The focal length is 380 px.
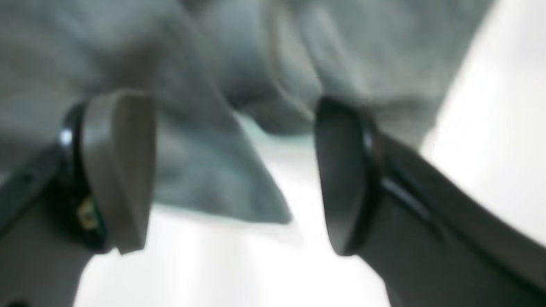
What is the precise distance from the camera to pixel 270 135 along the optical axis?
17.9 cm

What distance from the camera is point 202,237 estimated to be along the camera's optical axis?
16.8 centimetres

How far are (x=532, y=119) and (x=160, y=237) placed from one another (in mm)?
216

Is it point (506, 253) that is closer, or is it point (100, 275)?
point (506, 253)

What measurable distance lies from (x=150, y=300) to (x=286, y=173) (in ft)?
0.27

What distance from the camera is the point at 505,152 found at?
0.23 m

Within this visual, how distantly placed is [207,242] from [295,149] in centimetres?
6.0

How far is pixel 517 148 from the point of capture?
8.97 inches

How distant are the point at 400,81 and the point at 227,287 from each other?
12.7cm

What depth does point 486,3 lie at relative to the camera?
0.723ft

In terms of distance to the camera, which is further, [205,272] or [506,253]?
[205,272]

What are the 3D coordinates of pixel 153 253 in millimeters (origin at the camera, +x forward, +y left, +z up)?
(161, 52, -43)

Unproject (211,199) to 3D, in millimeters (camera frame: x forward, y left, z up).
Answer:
(166, 28, -20)

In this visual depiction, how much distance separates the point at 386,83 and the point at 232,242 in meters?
0.10

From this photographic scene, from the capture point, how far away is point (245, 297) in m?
0.17

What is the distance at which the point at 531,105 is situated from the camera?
0.763ft

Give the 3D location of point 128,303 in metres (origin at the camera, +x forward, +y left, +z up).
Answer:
(0.157, 0.062, -0.064)

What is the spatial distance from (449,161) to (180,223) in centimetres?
14.5

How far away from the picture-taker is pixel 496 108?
22.4 cm

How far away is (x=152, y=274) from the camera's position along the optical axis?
16.0cm
